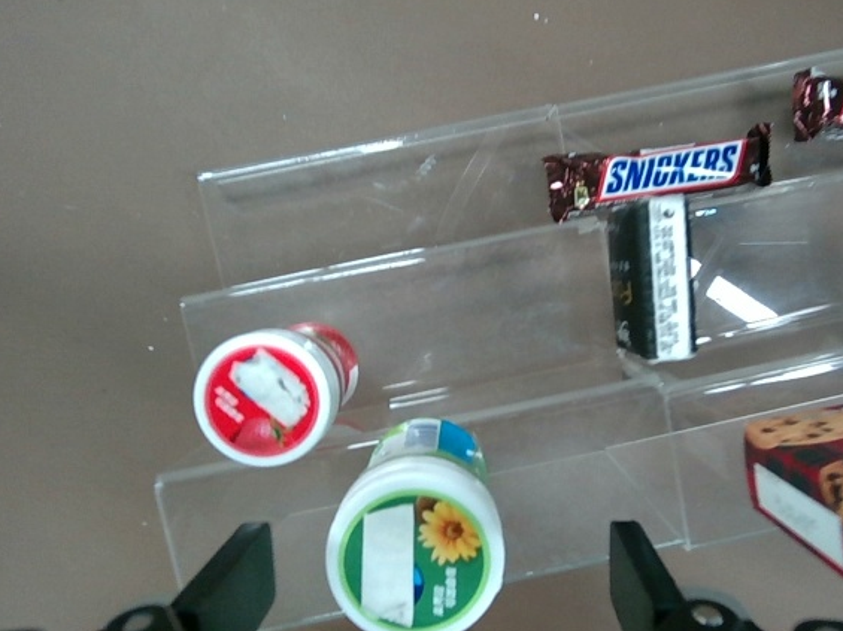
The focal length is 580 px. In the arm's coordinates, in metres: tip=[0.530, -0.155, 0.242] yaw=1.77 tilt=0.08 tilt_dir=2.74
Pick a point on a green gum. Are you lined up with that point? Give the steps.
Green gum: at (414, 549)
Where the gripper would land: (445, 505)
Error right in the image ≈ -0.010 m
Error up in the image ≈ -0.013 m
Image right, in the arm's axes = (cos(yaw), sin(yaw)) = (cos(1.77), sin(1.77)) = (-0.198, 0.980)
Image up, in the arm's axes = (-sin(yaw), cos(yaw)) = (-0.980, -0.198)
Move = error right · image right + error up · image up = -0.010 · (-0.198, 0.980) + (-0.013) · (-0.980, -0.198) = (0.015, -0.007) m
Target = tip + move = (0.530, -0.155) + (0.015, -0.007) = (0.545, -0.162) m
Distance to move = √(0.015² + (-0.007)²) = 0.017 m
Lined up (within 0.02 m)? 0.017 < 0.02, so yes
